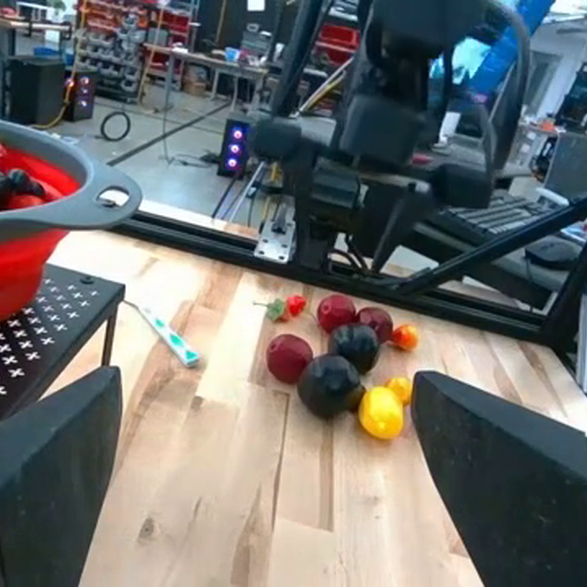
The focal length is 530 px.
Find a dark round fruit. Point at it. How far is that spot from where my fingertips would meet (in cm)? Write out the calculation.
Where the fingertips would meet: pixel (270, 390), depth: about 11.0 cm
Dark round fruit: pixel (291, 356), depth: about 43.4 cm
Forward = object depth - fingertip depth = 43.4 - 11.0 = 32.4 cm
Right of the fingertips: about 4.7 cm
Down from the fingertips: about 2.8 cm
Total distance = sqrt(forward^2 + right^2 + down^2) = sqrt(32.4^2 + 4.7^2 + 2.8^2) = 32.9 cm
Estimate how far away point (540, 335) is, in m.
0.649
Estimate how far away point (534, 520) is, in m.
0.072
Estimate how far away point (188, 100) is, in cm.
384.7
